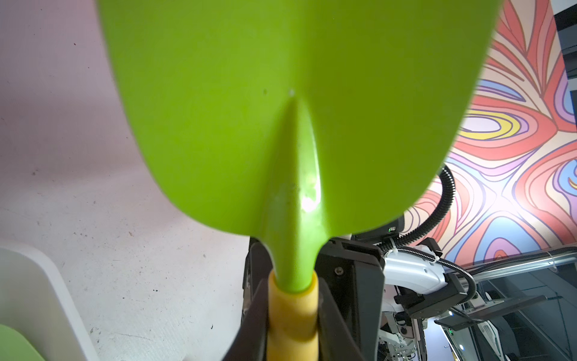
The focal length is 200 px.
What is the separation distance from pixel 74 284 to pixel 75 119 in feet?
0.66

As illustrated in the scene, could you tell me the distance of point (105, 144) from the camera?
302mm

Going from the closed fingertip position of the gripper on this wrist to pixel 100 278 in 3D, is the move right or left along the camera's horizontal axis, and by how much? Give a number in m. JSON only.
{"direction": "left", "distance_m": 0.233}

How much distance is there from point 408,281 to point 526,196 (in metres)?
0.58

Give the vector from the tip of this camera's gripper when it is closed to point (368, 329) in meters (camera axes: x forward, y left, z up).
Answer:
(0.021, -0.046, -0.032)

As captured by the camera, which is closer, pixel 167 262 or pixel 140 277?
pixel 140 277

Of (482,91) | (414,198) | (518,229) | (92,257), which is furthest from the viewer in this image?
(518,229)

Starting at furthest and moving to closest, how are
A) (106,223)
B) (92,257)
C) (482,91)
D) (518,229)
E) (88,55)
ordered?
(518,229) > (482,91) > (88,55) > (106,223) > (92,257)

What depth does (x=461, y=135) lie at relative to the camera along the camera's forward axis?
0.58 m

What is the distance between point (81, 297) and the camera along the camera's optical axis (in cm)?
22.8

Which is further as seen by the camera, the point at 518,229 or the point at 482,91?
the point at 518,229

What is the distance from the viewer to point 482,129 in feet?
1.86

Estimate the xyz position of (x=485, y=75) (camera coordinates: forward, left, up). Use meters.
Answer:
(0.539, -0.527, 0.256)

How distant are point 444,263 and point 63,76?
64.7cm

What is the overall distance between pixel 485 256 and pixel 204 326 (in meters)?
0.83

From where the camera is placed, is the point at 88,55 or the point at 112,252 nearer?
the point at 112,252

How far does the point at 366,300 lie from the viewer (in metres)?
0.12

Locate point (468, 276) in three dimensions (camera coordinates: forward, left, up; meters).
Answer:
(0.295, -0.263, -0.136)

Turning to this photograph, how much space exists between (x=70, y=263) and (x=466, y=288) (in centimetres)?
56.9

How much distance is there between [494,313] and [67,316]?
2.825 feet

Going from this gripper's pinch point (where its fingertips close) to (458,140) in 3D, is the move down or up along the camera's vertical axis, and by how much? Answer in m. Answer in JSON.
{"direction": "up", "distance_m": 0.151}

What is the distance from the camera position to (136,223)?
0.31 metres

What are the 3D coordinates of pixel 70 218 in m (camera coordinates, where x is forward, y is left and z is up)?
(0.241, 0.263, -0.046)

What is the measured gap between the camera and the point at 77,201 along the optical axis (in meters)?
0.25

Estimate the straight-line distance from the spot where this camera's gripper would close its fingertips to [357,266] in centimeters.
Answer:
5.5

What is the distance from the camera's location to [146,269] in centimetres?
29.9

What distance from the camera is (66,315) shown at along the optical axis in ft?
0.55
